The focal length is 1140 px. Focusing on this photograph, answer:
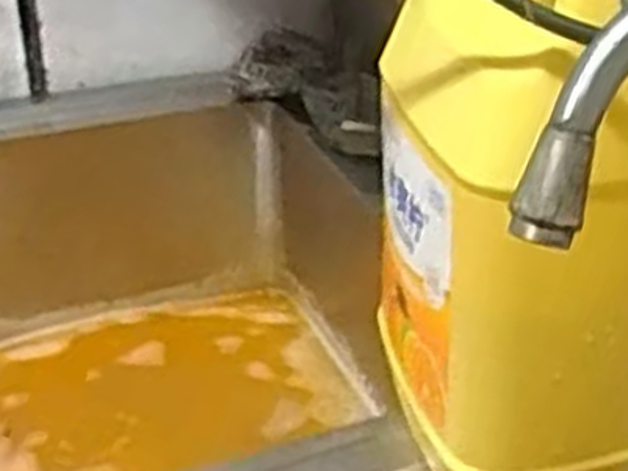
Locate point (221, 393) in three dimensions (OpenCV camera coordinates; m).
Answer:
(-0.079, 0.142, 1.093)

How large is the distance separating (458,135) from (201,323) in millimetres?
676

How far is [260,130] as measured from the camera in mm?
1169

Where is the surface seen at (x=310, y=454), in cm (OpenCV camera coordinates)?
(0.1, 12.2, 66.8)

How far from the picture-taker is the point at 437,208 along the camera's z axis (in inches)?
21.40

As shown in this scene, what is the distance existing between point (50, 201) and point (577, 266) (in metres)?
0.780

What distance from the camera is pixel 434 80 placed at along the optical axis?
549 millimetres

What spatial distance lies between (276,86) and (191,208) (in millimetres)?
188

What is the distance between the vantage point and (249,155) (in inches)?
46.59

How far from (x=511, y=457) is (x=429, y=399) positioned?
2.18 inches

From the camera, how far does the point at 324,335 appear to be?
1.141m

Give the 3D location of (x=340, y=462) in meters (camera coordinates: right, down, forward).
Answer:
(0.017, 0.126, 0.660)

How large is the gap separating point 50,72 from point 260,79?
0.668 feet

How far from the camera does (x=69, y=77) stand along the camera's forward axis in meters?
1.144

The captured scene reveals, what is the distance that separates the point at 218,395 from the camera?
1.093m

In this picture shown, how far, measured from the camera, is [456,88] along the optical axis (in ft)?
1.734

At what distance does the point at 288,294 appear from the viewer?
118.6 centimetres

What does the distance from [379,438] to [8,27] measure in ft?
2.053
